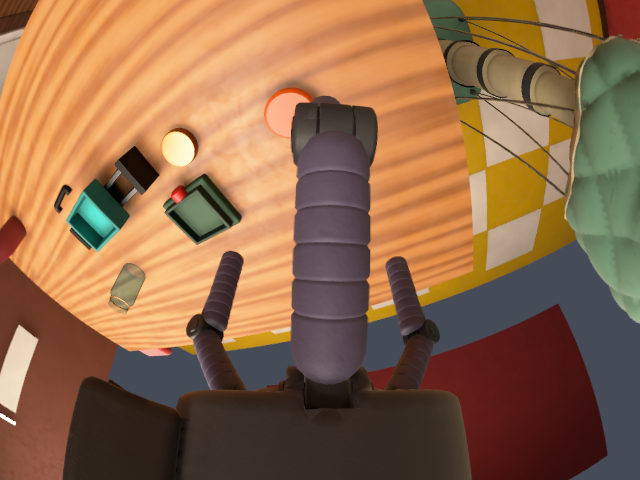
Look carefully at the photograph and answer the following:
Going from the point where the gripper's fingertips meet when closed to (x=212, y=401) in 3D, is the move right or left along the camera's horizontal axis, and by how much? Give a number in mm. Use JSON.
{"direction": "left", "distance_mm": 18}

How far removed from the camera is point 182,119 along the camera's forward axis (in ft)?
0.968

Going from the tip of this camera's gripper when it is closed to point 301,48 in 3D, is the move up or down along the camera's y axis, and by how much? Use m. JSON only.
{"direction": "up", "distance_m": 0.223}

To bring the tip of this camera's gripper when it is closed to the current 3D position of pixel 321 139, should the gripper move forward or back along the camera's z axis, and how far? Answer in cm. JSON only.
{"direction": "back", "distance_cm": 8.9}

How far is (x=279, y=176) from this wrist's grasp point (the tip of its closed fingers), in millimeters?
263

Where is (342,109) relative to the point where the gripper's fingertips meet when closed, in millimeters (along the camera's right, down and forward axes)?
(6, -15, -88)

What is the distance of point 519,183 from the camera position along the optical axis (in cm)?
139.6

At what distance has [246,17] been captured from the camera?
20.9cm

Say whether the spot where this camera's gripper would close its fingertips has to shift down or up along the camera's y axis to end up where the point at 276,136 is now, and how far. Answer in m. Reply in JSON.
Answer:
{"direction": "up", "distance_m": 0.135}

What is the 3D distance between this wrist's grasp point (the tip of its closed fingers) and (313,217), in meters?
0.091

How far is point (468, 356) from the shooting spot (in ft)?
11.015

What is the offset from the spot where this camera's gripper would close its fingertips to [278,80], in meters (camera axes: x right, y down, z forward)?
(-0.051, -0.192, 0.141)

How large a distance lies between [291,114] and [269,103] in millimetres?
31

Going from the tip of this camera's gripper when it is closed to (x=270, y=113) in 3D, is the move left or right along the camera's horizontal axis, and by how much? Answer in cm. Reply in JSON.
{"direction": "left", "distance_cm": 6.0}

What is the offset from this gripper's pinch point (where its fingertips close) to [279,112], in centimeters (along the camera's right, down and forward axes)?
(-4.9, -14.9, 15.1)

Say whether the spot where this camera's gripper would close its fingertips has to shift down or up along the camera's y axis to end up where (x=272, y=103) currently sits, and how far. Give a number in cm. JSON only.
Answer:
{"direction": "up", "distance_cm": 15.7}

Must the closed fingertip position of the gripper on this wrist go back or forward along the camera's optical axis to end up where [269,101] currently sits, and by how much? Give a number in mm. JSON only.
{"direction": "forward", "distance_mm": 142}

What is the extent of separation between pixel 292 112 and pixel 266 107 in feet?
0.110

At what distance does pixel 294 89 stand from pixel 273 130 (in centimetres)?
6.0

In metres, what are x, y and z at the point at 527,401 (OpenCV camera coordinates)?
(3.156, 2.456, 2.319)
